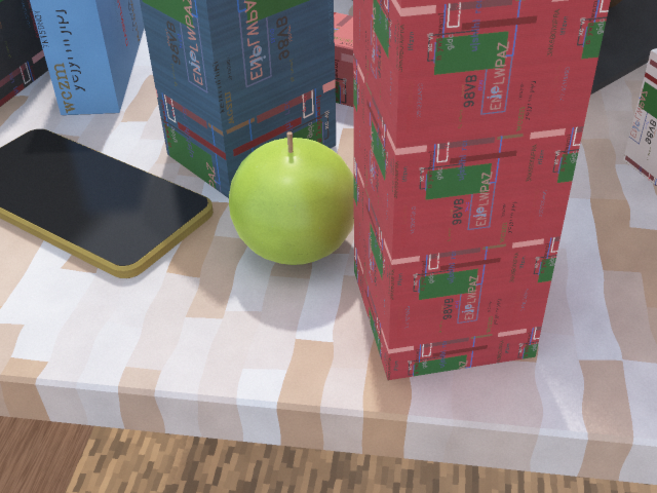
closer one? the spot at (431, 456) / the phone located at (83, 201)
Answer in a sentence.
The spot at (431, 456) and the phone located at (83, 201) differ in depth, and the closer of them is the spot at (431, 456).
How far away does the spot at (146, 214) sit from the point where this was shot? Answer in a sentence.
Seen from the camera, the spot at (146, 214) lies at a depth of 438 mm.
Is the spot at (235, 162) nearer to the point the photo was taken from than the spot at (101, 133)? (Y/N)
Y
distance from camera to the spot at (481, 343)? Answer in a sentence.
The spot at (481, 343) lies at roughly 351 mm from the camera.
